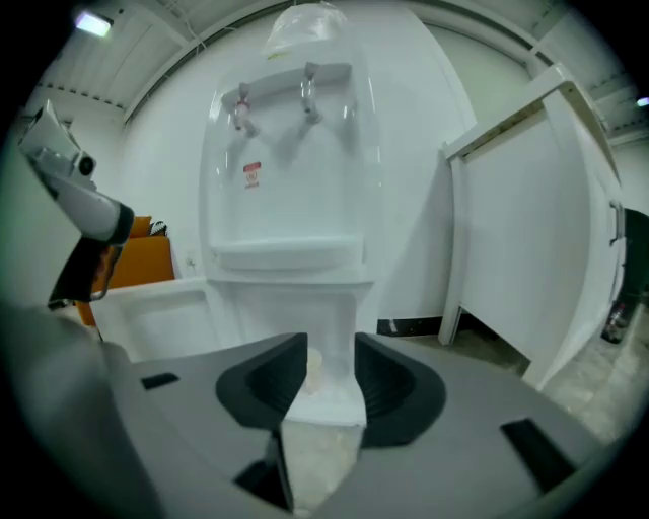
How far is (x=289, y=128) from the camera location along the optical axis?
20.1cm

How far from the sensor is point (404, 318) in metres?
0.608

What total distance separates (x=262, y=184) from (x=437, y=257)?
0.646 m

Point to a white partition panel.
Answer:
[527, 233]

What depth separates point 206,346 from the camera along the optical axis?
259mm

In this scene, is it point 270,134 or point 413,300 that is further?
point 413,300

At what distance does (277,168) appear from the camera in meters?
0.213

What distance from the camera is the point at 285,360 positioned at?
7.7 centimetres

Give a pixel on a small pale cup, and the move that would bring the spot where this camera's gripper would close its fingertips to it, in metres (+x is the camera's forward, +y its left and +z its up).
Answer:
[312,370], offset (0.215, 0.029, -0.219)

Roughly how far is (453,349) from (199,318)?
2.853 ft

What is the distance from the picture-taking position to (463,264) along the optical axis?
46.4 centimetres

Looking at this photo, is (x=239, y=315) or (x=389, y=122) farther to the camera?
(x=389, y=122)

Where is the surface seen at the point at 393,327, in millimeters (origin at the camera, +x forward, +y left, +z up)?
(622, -297, -313)

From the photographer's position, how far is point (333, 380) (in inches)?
15.16

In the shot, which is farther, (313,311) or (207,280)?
(313,311)

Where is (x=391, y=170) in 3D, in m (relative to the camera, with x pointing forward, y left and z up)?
(0.513, -0.244, 0.333)

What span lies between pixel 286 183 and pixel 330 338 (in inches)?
17.02

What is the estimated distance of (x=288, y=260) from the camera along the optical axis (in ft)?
0.588

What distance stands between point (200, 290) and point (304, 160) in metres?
0.292
